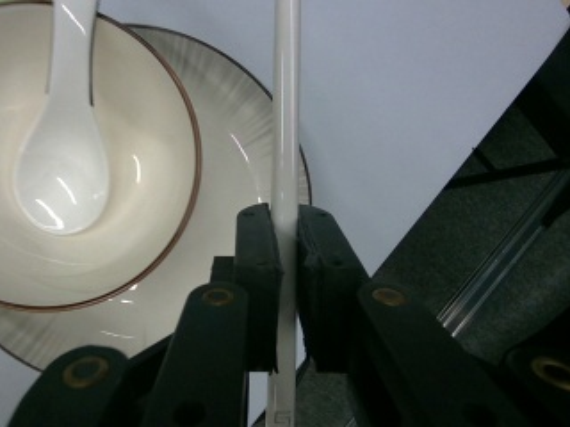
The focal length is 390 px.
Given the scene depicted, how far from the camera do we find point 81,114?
15.7cm

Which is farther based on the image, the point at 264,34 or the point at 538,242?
the point at 538,242

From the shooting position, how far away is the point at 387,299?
2.85 inches

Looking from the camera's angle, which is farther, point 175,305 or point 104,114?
point 175,305

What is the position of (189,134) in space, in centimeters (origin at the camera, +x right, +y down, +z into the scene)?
(-3.8, -3.1, 15.1)

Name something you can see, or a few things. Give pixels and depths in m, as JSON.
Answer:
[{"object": "white chopstick", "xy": [284, 107], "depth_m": 0.098}]

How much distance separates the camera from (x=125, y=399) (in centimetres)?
5.5

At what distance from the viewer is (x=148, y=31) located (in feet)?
0.574

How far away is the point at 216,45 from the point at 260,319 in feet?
0.609

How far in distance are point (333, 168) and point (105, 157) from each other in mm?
133

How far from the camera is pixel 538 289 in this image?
1116 millimetres

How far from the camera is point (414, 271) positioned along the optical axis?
39.80 inches

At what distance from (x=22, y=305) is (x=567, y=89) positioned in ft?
2.284

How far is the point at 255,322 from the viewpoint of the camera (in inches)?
3.04

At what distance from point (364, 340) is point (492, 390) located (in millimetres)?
22

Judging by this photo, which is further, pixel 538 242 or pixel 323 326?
pixel 538 242

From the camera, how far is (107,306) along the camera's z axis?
0.204m

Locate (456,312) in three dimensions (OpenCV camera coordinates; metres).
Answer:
(0.445, 0.259, 1.053)
